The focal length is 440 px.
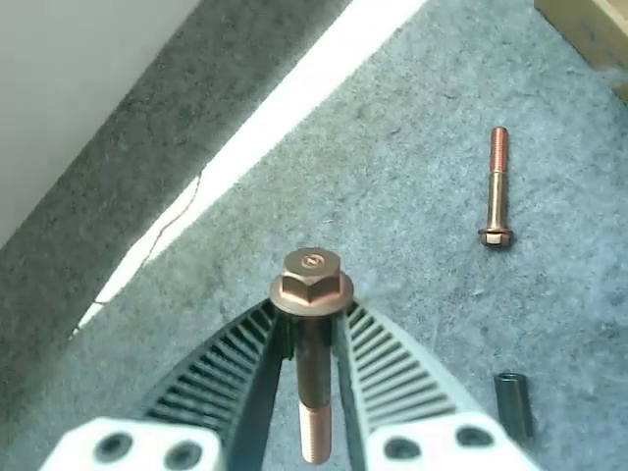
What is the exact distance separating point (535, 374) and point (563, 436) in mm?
37

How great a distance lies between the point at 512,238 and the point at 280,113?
7.42 inches

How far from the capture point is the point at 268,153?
34.1 centimetres

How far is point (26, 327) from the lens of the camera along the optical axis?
1.366 feet

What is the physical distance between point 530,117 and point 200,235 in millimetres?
251

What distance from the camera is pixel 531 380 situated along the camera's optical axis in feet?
0.876

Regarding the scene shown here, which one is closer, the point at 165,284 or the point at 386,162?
the point at 386,162

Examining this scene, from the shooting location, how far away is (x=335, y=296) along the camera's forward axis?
0.400ft

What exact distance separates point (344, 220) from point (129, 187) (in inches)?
7.80

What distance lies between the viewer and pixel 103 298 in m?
0.387

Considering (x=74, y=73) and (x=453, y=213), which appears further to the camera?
(x=74, y=73)

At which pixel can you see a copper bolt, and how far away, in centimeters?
[311, 340], 12.2 centimeters

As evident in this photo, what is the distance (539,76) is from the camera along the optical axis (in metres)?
0.278

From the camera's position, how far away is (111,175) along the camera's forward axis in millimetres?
393

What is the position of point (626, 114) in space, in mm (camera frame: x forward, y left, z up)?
(259, -183, 71)

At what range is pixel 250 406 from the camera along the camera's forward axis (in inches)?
3.70

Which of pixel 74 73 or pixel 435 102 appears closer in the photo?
pixel 435 102

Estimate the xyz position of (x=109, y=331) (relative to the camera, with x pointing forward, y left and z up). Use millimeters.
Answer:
(382, 176, -83)
